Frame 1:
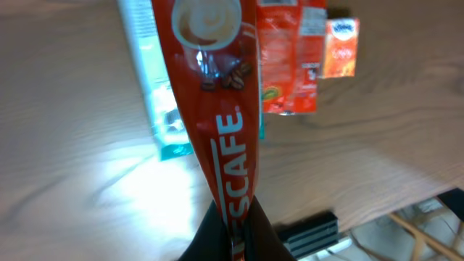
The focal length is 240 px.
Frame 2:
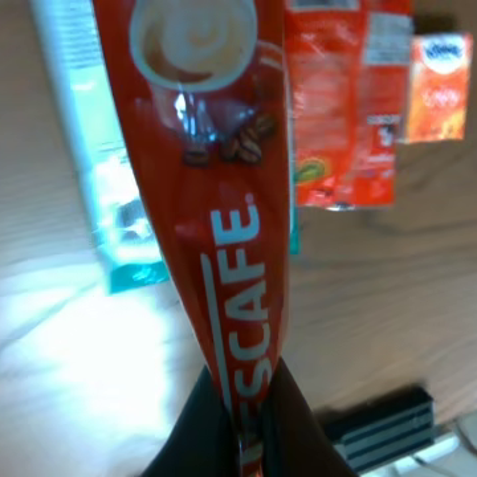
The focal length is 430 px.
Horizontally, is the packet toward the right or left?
Right

